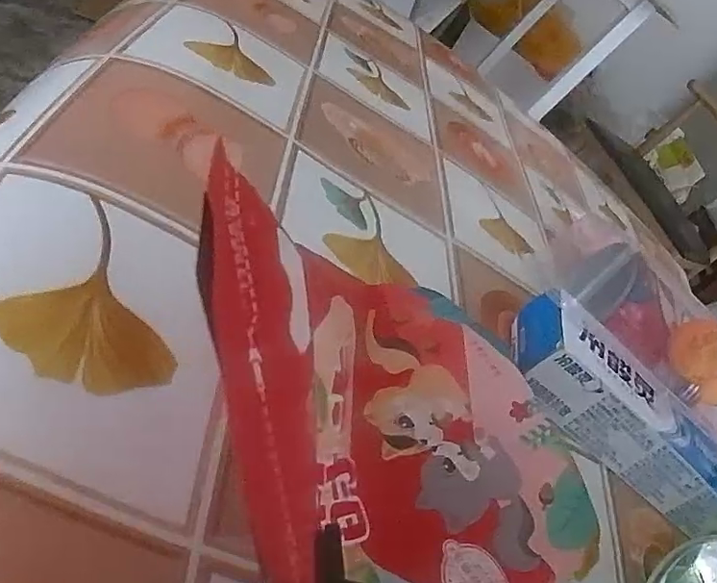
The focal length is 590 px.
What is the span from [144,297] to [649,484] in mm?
266

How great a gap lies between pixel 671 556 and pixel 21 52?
4.035 feet

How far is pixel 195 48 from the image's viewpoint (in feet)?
0.934

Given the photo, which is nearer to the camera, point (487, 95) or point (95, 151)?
point (95, 151)

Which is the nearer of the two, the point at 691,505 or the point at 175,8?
the point at 691,505

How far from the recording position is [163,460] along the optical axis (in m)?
0.138

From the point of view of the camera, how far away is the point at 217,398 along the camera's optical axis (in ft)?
0.529

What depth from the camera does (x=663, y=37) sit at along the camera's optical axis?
2.095 metres

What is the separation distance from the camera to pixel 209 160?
0.750ft

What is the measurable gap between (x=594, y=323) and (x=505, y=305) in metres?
0.051

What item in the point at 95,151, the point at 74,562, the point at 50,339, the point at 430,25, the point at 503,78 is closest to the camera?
the point at 74,562

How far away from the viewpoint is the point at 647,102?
2292 mm

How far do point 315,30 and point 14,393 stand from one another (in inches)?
14.53

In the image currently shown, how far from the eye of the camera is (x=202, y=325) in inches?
6.85

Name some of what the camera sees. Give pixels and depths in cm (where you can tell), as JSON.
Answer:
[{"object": "tabletop", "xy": [81, 460], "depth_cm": 12.4}, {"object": "red snack bag", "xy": [407, 460]}]

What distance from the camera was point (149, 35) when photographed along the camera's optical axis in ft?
0.898

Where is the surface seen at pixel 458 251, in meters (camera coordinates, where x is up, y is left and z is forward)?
(0.022, -0.054, 0.314)

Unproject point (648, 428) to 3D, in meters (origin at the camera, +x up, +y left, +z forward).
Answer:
(-0.061, -0.142, 0.258)
